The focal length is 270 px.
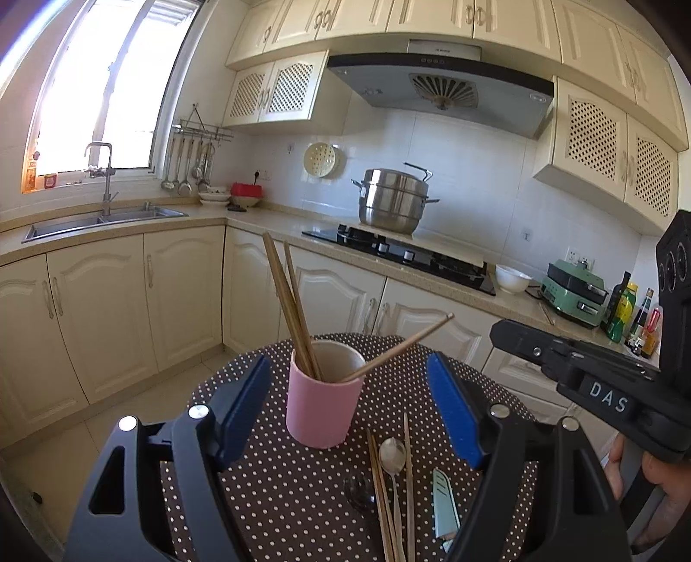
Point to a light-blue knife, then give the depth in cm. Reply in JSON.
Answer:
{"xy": [444, 504], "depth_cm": 21.1}

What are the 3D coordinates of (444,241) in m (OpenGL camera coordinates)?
(0.483, 0.243, -1.260)

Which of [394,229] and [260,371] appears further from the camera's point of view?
[394,229]

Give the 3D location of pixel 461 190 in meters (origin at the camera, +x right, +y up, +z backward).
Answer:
(0.561, 0.489, -1.166)

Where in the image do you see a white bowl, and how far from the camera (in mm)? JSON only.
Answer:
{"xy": [512, 279], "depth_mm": 813}

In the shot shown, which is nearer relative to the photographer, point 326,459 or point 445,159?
point 326,459

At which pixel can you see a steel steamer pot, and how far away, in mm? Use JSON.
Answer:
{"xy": [394, 201], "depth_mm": 990}

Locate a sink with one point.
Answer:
(99,221)

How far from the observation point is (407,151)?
4.069 ft

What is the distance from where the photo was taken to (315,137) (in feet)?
4.767

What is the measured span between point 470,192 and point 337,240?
71.3cm

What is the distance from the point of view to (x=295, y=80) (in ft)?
3.551

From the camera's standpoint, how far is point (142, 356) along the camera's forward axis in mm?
897

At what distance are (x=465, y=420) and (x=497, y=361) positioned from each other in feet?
2.671

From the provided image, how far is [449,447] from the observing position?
11.90 inches

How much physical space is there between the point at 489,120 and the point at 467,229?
0.575 metres

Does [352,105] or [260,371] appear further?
[352,105]

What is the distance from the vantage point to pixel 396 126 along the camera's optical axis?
122.4cm

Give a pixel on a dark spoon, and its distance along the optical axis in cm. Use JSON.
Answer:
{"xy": [358, 491], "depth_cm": 22.6}

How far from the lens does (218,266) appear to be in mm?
1187

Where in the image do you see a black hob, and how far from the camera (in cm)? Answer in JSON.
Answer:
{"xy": [401, 255], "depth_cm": 96.6}

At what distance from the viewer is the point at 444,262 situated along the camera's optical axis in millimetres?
1023

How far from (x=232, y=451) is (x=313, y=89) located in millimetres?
1450
